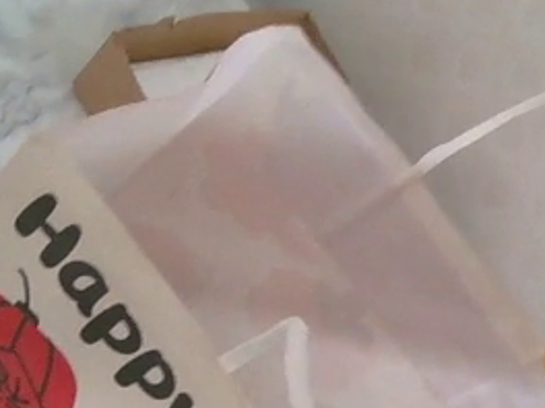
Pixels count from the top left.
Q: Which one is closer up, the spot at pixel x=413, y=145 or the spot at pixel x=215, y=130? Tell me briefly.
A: The spot at pixel x=215, y=130 is closer to the camera.
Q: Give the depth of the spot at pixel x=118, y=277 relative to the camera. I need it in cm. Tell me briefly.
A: Roughly 18.8cm from the viewpoint.
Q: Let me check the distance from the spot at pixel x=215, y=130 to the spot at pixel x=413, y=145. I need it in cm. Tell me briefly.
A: Just about 47.7cm.
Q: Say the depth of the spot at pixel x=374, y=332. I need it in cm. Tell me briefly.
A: 30.2cm from the camera.
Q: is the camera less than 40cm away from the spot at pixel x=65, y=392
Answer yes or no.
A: Yes
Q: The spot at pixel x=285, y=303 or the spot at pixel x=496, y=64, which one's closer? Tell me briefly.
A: The spot at pixel x=285, y=303 is closer to the camera.
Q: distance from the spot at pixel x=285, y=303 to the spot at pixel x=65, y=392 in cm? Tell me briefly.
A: Approximately 11.6cm.
